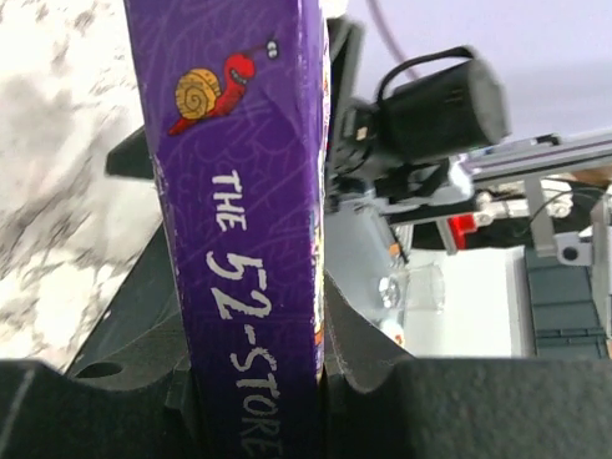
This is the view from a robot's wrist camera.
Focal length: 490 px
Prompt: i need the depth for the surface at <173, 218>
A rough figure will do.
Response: 0.06 metres

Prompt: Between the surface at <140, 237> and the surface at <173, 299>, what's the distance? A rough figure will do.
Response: 0.06 metres

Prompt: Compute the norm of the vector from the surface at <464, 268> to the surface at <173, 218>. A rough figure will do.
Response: 2.87 metres

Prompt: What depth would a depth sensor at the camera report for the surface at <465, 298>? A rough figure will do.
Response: 2.67 metres

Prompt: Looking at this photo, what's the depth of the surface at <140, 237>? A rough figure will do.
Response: 0.39 metres

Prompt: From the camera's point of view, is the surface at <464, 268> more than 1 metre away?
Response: Yes

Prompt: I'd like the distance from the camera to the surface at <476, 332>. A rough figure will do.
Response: 2.54 metres

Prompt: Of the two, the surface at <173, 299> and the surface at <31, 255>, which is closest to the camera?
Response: The surface at <31, 255>

